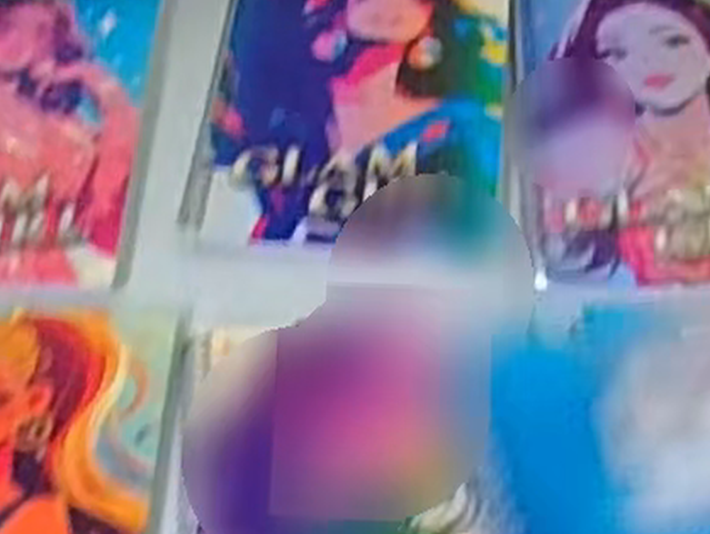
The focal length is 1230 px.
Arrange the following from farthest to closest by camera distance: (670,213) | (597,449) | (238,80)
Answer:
(238,80) → (670,213) → (597,449)

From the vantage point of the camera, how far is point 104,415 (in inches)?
20.89

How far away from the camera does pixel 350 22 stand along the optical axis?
0.67m

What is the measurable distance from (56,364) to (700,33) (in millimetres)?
365

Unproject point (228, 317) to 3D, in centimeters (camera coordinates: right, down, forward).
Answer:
(-5.7, 2.3, 55.9)

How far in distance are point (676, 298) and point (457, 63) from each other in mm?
178

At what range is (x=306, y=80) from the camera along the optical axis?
64.2 cm

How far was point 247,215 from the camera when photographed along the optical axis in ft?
1.95

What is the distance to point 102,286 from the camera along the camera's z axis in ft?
1.87

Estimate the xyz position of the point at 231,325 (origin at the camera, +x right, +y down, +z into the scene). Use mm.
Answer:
(-55, 26, 556)

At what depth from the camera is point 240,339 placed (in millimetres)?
551

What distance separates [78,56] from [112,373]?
0.656 feet

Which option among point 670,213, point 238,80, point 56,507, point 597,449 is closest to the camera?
point 597,449

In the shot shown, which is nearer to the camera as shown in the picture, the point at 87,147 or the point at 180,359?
the point at 180,359

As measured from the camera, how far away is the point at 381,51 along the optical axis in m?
0.65

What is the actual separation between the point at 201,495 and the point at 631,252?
0.22 m

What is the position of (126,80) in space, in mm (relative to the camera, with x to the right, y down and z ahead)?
(-118, -96, 646)

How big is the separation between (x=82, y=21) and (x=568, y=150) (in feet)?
0.89

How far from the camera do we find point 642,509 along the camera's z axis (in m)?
0.31

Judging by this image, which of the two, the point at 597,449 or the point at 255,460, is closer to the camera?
the point at 597,449

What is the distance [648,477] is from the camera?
1.023ft

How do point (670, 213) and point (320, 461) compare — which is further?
point (670, 213)

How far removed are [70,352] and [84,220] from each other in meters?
0.08
